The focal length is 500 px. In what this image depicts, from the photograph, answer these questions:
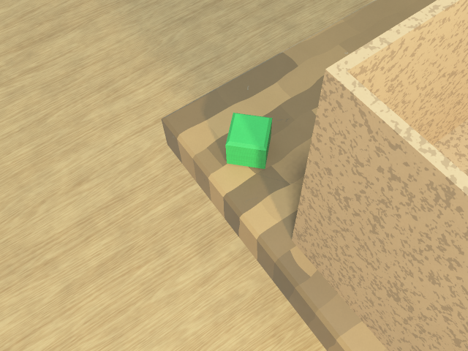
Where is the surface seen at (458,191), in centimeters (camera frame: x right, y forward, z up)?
(5.4, 12.1, -0.4)

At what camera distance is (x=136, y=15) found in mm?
1559

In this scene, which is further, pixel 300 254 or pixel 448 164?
pixel 300 254

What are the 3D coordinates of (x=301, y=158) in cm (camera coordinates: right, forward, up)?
(3.6, 26.6, 0.9)

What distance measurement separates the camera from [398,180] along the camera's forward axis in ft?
0.456

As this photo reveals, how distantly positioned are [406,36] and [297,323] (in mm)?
997

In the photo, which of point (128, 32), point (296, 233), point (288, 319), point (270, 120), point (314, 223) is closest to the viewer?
point (314, 223)

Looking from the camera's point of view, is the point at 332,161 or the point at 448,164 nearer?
the point at 448,164

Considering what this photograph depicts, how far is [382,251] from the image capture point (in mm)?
170

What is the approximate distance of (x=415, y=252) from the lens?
0.500ft

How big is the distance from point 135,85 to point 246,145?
122.6cm

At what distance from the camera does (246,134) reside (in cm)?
25.0

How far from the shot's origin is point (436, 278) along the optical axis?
151 mm

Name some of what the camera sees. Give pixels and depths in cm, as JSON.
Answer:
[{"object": "block", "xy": [248, 140], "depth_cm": 24.8}]

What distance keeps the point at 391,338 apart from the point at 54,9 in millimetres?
1621

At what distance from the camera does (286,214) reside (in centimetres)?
25.0

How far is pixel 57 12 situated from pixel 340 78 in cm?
162.5

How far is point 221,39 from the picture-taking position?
1501 mm
